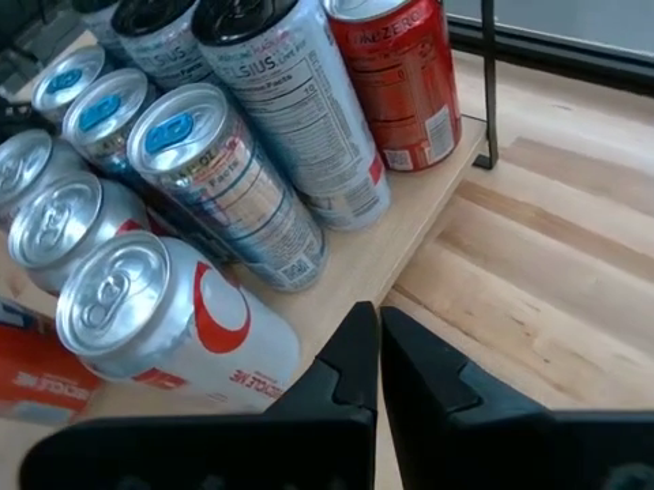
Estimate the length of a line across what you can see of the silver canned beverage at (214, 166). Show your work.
True size ≈ 13.8 cm
Endpoints: (153, 105), (321, 272)
Apparent size = √((321 - 153)² + (272 - 105)²) = 237 px
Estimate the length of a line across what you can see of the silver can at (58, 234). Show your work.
True size ≈ 5.9 cm
Endpoints: (18, 263), (126, 187)
Apparent size = √((126 - 18)² + (263 - 187)²) = 132 px
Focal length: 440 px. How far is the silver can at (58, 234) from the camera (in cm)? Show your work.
Distance = focal length · true size / apparent size = 440 · 5.9 / 132 = 19.7 cm
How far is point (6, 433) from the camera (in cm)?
31.6
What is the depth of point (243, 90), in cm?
19.9
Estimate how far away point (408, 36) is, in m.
0.219
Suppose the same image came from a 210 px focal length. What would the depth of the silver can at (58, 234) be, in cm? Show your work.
Distance = focal length · true size / apparent size = 210 · 5.9 / 132 = 9.4 cm
